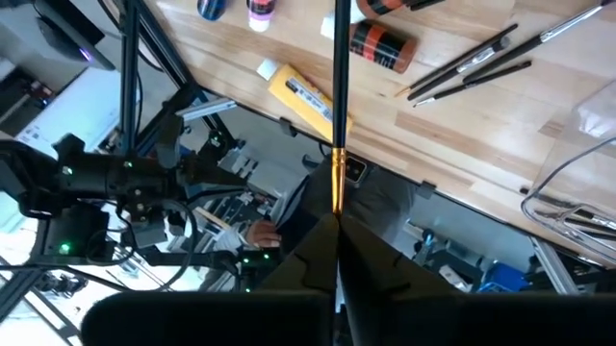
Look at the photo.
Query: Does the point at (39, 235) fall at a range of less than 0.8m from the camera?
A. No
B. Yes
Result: B. Yes
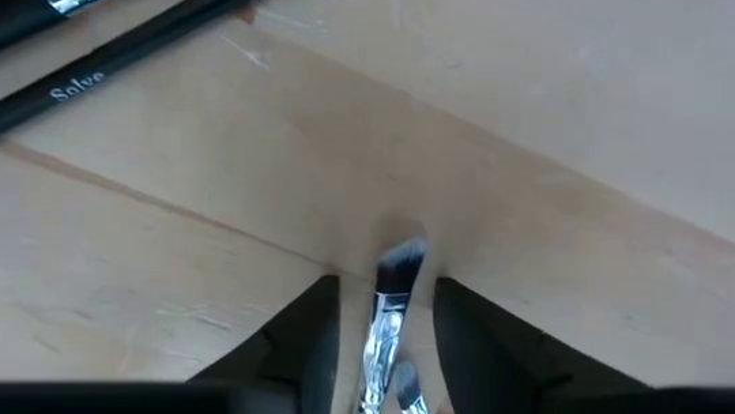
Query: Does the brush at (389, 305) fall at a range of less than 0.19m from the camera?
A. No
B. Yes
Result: B. Yes
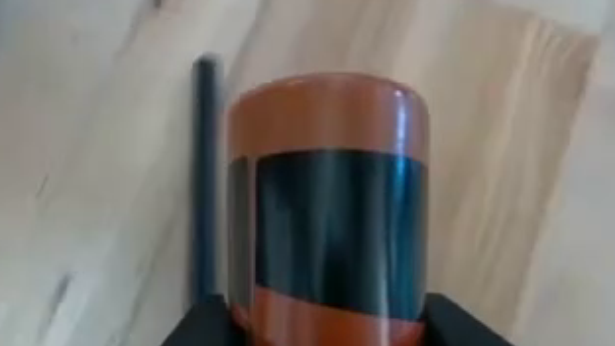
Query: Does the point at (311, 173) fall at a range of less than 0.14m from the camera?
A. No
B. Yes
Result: B. Yes
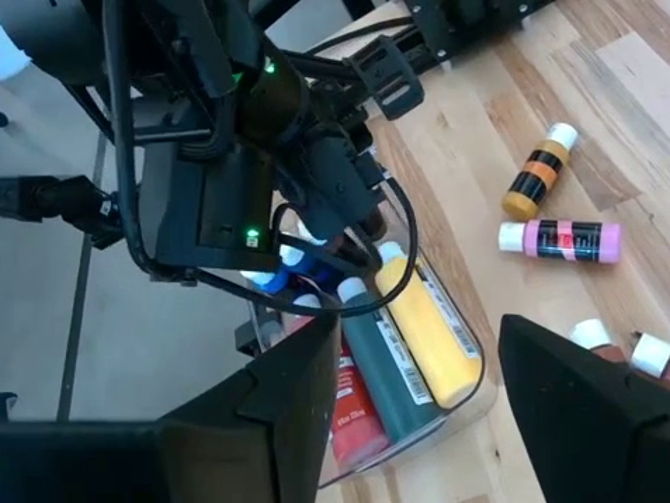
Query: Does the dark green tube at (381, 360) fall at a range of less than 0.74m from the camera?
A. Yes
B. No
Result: A. Yes
